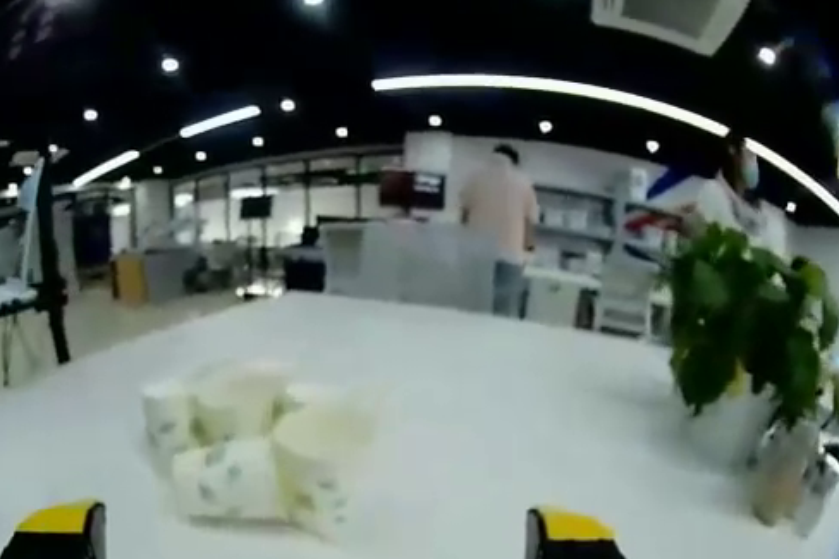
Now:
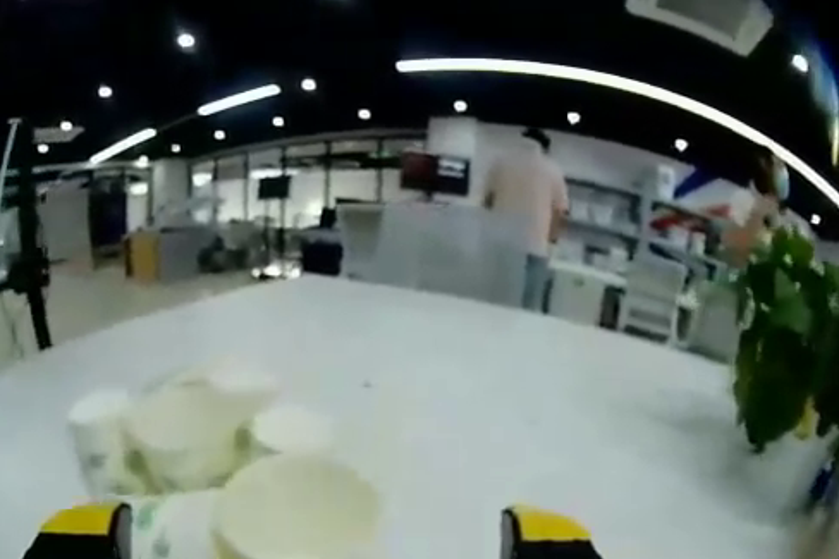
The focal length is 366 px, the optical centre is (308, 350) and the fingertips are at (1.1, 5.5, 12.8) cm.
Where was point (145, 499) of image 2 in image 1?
[213, 447]
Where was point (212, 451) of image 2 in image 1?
[258, 413]
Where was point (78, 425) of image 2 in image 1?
[153, 400]
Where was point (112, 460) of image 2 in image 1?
[180, 426]
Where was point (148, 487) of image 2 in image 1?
[205, 447]
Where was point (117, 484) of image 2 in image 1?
[182, 444]
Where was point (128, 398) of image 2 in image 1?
[183, 383]
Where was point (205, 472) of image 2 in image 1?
[253, 429]
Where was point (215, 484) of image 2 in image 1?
[263, 434]
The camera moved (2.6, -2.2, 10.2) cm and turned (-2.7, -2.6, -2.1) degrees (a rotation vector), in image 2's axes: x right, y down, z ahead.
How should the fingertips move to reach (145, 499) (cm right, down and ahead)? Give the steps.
In image 1: (213, 447)
Lens distortion: too large to triangulate
Depth by eye ≈ 17.4 cm
Right of the camera ≈ -9.0 cm
Down from the camera ≈ 8.2 cm
Offset = (right, down, depth) - fingertips = (-9.0, 8.2, 17.4) - (1.1, 5.5, 12.8) = (-10.1, 2.7, 4.6) cm
Between the fingers? no
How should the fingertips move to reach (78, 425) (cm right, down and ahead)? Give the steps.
In image 1: (153, 400)
Lens distortion: too large to triangulate
Depth by eye ≈ 19.7 cm
Right of the camera ≈ -14.8 cm
Down from the camera ≈ 4.8 cm
Offset = (right, down, depth) - fingertips = (-14.8, 4.8, 19.7) - (1.1, 5.5, 12.8) = (-15.9, -0.7, 6.9) cm
Between the fingers? no
